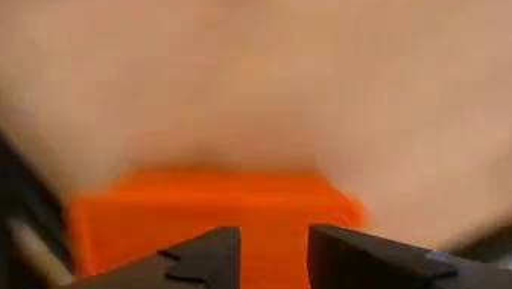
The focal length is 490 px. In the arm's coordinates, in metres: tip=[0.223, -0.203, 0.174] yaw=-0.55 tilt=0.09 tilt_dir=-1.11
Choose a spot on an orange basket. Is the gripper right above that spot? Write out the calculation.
Orange basket: pixel (161, 206)
Going straight down, the gripper lands at: (218, 80)
Error right in the picture ≈ -0.031 m
Error up in the picture ≈ -0.052 m
Picture right, in the arm's axes = (cos(yaw), sin(yaw)) = (cos(-0.55), sin(-0.55)) = (0.853, -0.523)
Picture up, in the arm's axes = (-sin(yaw), cos(yaw)) = (0.523, 0.853)
Move = error right × picture right + error up × picture up = -0.031 × (0.853, -0.523) + (-0.052) × (0.523, 0.853) = (-0.054, -0.028) m
Goal = tip + move = (0.223, -0.203) + (-0.054, -0.028) = (0.169, -0.231) m
Length of the move = √((-0.054)² + (-0.028)²) = 0.061 m
Lined up (within 0.02 m)? 0.061 ≥ 0.02, so no
